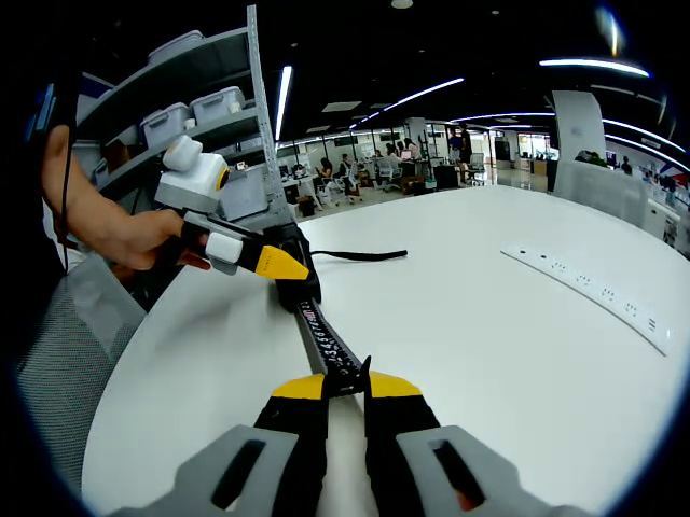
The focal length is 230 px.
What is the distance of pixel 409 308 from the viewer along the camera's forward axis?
0.685 ft

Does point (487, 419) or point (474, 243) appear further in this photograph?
point (474, 243)

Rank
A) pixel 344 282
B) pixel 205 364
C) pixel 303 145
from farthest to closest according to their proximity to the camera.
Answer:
pixel 303 145 → pixel 344 282 → pixel 205 364

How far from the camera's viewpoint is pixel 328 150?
5.399 metres

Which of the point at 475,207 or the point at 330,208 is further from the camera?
the point at 330,208

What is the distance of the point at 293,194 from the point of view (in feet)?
14.322

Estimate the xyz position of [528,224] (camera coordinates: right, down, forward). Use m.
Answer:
(0.356, -0.083, 0.342)

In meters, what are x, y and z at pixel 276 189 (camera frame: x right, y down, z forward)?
(-0.336, -0.363, 0.986)

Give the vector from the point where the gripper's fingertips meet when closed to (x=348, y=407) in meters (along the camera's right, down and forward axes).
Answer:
(-0.004, 0.029, 0.001)

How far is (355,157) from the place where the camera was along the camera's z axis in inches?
218.11

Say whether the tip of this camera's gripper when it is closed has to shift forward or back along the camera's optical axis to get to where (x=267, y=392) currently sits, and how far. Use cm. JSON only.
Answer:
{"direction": "forward", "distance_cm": 1.9}

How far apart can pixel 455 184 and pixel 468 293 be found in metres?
5.034

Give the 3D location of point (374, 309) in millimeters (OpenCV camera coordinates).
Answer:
(25, 42, 217)

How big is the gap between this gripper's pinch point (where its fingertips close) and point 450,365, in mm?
70

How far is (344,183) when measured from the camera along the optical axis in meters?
4.541

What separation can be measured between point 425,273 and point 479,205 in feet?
1.243

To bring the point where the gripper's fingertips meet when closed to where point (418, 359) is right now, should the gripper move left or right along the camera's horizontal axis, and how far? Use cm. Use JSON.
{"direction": "right", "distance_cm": 4.8}

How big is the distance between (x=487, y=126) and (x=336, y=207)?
16.518ft

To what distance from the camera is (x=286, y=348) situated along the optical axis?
0.188 metres

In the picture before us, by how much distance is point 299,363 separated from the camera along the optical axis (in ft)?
0.555

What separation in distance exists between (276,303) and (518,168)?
6.654 m

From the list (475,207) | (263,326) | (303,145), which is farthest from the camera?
(303,145)

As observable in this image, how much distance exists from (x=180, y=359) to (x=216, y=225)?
0.150 metres

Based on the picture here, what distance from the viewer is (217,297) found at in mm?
299

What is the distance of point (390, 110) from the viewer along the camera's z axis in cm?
493.2

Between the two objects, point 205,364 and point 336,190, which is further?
point 336,190

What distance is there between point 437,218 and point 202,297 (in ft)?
1.535
